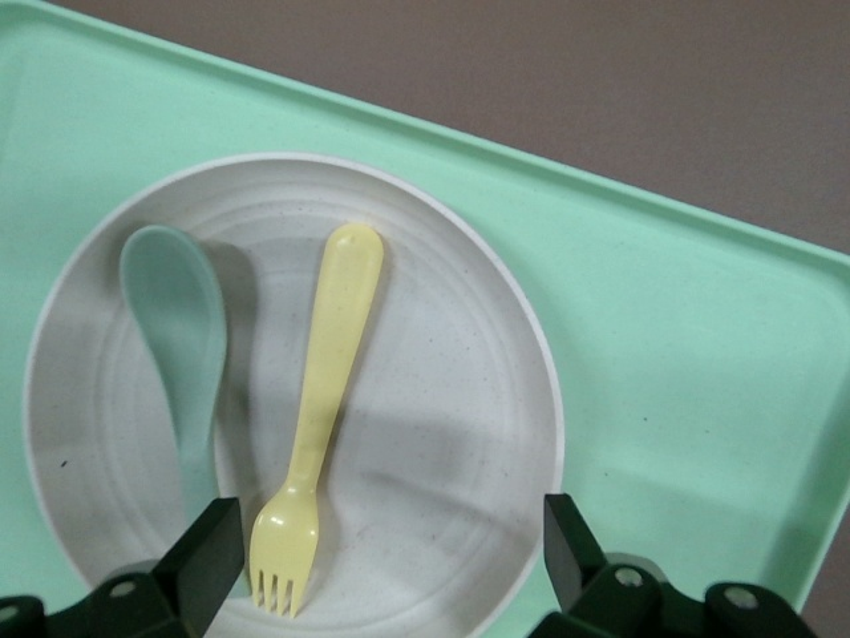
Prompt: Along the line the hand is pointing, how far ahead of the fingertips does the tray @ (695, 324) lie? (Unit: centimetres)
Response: 2.7 cm

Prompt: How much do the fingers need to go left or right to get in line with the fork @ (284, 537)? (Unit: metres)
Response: left: 0.044 m

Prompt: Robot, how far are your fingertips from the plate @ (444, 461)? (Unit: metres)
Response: 0.036 m

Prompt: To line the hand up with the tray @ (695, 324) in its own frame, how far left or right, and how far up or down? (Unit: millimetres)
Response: right: 108 mm and up: 55 mm

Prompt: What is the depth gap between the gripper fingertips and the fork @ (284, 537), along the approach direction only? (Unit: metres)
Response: 0.028 m

